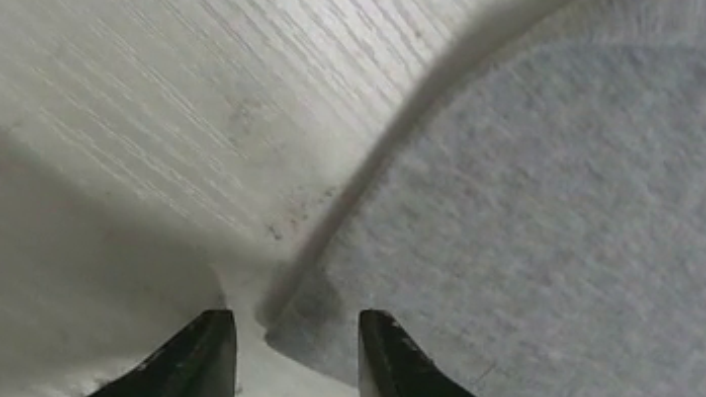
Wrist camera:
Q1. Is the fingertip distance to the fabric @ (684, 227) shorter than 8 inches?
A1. yes

